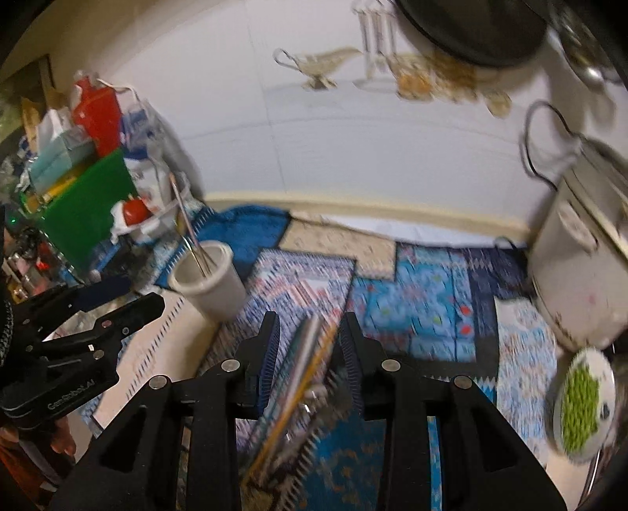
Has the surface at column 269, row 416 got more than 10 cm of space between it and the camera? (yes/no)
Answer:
Yes.
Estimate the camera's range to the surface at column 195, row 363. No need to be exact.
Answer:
31 cm.
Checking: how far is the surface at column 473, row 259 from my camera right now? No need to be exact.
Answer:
35 cm.
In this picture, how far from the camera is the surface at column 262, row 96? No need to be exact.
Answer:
34 cm.
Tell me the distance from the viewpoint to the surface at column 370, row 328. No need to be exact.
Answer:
31 cm.
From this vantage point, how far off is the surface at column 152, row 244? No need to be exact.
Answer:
46 cm.
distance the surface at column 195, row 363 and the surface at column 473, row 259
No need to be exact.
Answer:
48 cm.
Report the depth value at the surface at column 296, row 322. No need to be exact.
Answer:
33 cm.
